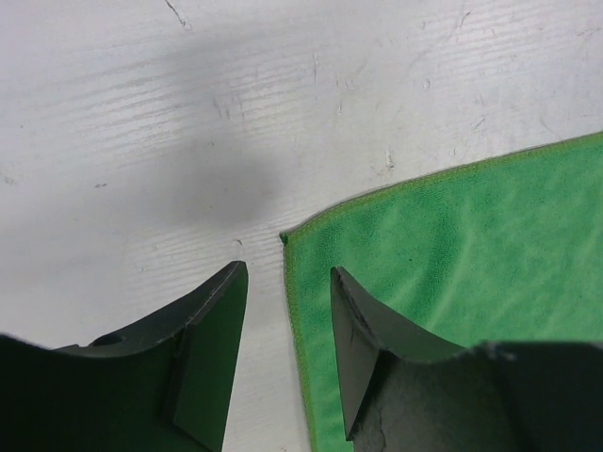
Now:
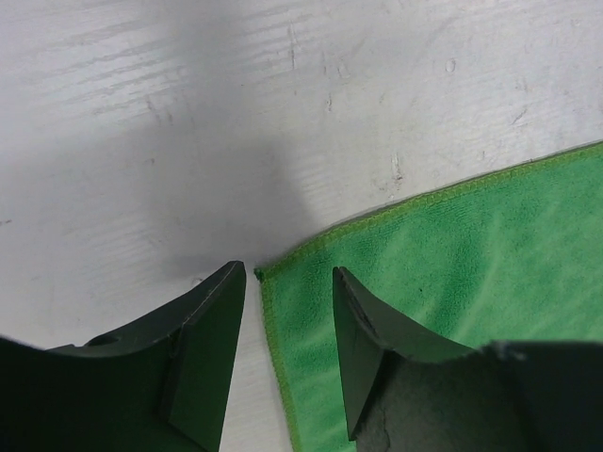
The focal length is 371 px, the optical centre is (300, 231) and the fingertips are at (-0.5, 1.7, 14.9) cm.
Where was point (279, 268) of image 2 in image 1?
[300, 234]
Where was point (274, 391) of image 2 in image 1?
[291, 347]
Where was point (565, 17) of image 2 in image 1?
[506, 53]
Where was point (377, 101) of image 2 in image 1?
[374, 107]
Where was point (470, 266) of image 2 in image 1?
[449, 240]
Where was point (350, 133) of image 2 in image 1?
[354, 130]
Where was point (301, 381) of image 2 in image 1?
[313, 338]
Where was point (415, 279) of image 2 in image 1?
[405, 250]
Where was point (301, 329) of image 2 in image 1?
[316, 287]
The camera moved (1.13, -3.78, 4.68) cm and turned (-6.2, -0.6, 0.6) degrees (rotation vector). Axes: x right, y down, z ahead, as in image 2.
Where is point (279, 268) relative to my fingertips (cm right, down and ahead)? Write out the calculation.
Match in image 1: (300, 234)
Lens distortion: small
Corrected for the turn = (300, 234) rotated by (6.2, 0.6, -0.6) degrees = (304, 194)
Disparity in y = 194 - 268 = -74 px
Pixels from centre = 194 - 231 = -37 px
Depth = (focal length * move down - pixels from centre * move ahead) / disparity = (371 * (-3.78) - (-37) * 4.68) / (-74) = (-1402.38 - (-173.16)) / (-74) = -1229.22 / (-74) = 16.6 cm
Right of the camera = (x - centre x) * depth / focal length = (279 - 300) * 16.6 / 371 = -0.9 cm
Down from the camera = (y - centre y) * depth / focal length = (268 - 231) * 16.6 / 371 = 1.7 cm
Offset = (right, down, depth) - fingertips = (-0.9, 1.7, 16.6) - (-0.5, 1.7, 14.9) = (-0.4, 0.0, 1.7) cm
Between the fingers? maybe
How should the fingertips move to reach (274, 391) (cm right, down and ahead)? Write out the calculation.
Match in image 1: (291, 347)
Lens distortion: small
Corrected for the turn = (291, 347) rotated by (6.2, 0.6, -0.6) degrees = (296, 304)
Disparity in y = 304 - 391 = -87 px
Pixels from centre = 304 - 231 = 73 px
Depth = (focal length * move down - pixels from centre * move ahead) / disparity = (371 * (-3.78) - 73 * 4.68) / (-87) = (-1402.38 - 341.64) / (-87) = -1744.02 / (-87) = 20.0 cm
Right of the camera = (x - centre x) * depth / focal length = (274 - 300) * 20.0 / 371 = -1.4 cm
Down from the camera = (y - centre y) * depth / focal length = (391 - 231) * 20.0 / 371 = 8.6 cm
Offset = (right, down, depth) - fingertips = (-1.4, 8.6, 20.0) - (-0.5, 1.7, 14.9) = (-0.9, 6.9, 5.1) cm
Between the fingers? no
